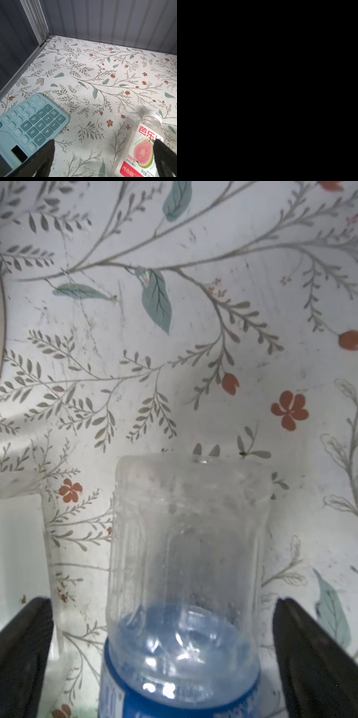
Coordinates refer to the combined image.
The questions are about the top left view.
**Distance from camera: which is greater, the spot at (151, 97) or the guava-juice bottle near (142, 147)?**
The spot at (151, 97), by depth.

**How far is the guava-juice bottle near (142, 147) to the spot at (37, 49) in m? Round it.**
Estimated: 0.53 m.

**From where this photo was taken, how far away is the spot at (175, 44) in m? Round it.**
The depth is 0.39 m.

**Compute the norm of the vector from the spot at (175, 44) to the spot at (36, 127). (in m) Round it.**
They're about 0.58 m apart.

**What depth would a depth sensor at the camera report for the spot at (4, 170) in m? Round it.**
That's 0.18 m.

